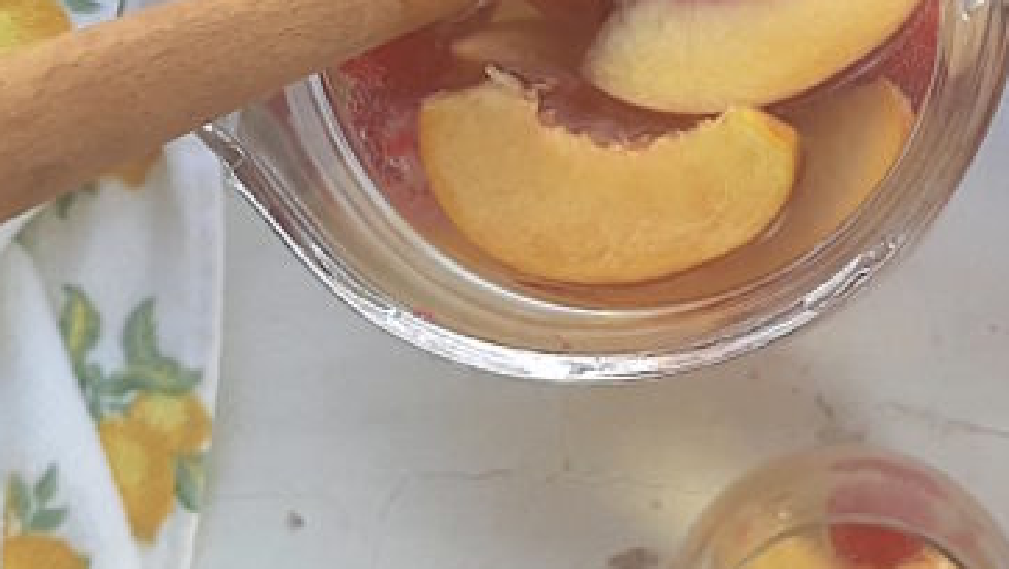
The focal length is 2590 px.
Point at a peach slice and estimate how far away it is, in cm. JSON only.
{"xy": [600, 188], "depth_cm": 45.1}
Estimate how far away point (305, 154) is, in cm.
47.0
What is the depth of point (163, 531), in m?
0.573
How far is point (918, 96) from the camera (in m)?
0.474
